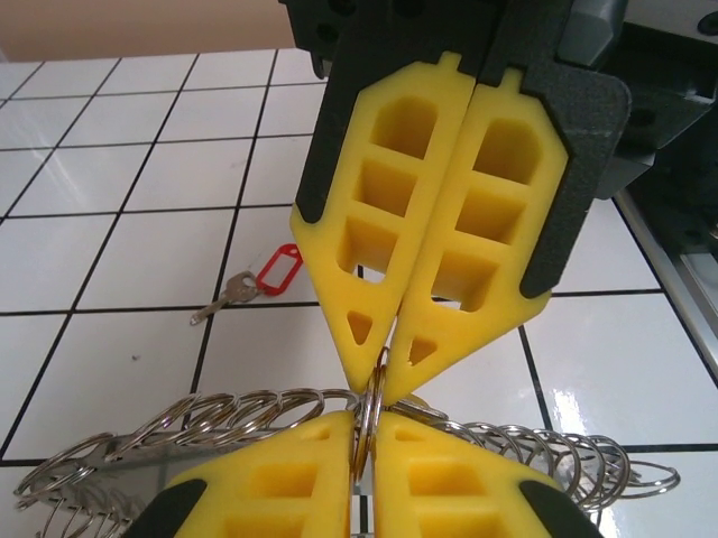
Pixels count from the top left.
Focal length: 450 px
Estimate the distance between the fingertips and the red-tagged key. Answer in cm. Digits only.
24.3
The gripper needs to line up with the tile at (611, 355); what side-to-side move does that take? Answer in cm. Digits only. Use signs: + is left.
-15.0
Looking down the gripper's axis, how far ahead of the tips is the tile at (611, 355)? Answer in cm. Digits only.
14.5
